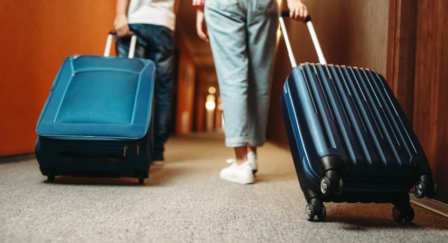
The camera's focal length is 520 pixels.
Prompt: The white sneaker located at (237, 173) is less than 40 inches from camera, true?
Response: no

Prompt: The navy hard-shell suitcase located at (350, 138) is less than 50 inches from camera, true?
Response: no

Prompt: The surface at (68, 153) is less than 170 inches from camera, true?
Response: yes

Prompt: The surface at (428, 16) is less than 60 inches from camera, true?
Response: no

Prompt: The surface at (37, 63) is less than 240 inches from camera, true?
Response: yes

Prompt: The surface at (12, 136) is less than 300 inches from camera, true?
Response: yes

